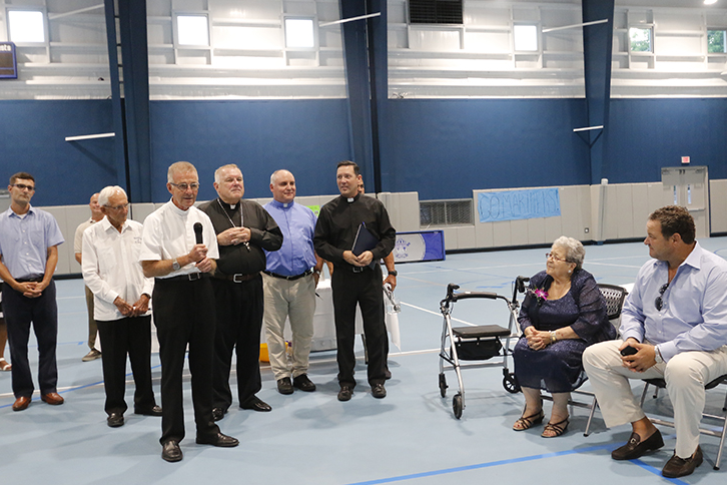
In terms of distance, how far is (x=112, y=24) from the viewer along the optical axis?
15.5 meters

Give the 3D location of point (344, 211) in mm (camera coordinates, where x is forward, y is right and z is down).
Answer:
(5253, -152, -251)

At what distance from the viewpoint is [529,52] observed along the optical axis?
62.5ft

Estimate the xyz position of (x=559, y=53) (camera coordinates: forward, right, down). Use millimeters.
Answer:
(19244, 5916, -5701)

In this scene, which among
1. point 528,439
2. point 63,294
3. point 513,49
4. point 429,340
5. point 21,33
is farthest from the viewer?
point 513,49

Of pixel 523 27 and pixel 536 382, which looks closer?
pixel 536 382

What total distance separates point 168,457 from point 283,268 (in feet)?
6.17

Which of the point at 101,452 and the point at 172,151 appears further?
the point at 172,151

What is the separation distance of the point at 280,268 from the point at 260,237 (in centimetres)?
76

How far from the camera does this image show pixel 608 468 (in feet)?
11.1

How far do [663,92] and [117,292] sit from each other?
64.8 ft

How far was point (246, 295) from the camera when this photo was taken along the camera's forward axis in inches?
184

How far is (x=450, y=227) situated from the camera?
18.6 meters

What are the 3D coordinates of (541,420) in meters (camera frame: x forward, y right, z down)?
(4.16, 1.16, 1.16)

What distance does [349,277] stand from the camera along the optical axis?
16.9ft

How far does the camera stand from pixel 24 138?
1586cm

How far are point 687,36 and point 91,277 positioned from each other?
2081cm

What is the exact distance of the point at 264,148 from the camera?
17437mm

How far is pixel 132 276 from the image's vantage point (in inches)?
182

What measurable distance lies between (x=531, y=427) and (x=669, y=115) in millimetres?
18841

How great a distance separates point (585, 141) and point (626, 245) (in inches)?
133

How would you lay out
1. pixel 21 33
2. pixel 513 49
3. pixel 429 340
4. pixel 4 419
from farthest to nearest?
pixel 513 49
pixel 21 33
pixel 429 340
pixel 4 419

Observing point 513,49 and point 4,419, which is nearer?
point 4,419
